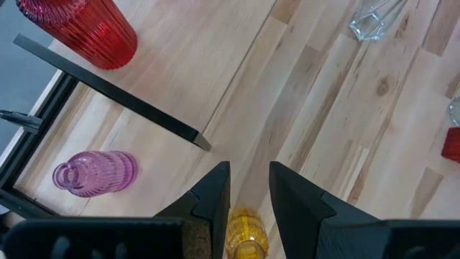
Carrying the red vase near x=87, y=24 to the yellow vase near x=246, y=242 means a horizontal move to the right in the frame.
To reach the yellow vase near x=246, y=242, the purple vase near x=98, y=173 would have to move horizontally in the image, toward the right.
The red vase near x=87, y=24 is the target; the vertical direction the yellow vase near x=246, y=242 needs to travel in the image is up.
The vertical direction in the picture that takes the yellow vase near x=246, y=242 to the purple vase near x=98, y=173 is up.
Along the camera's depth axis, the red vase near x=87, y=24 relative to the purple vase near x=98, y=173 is closer.
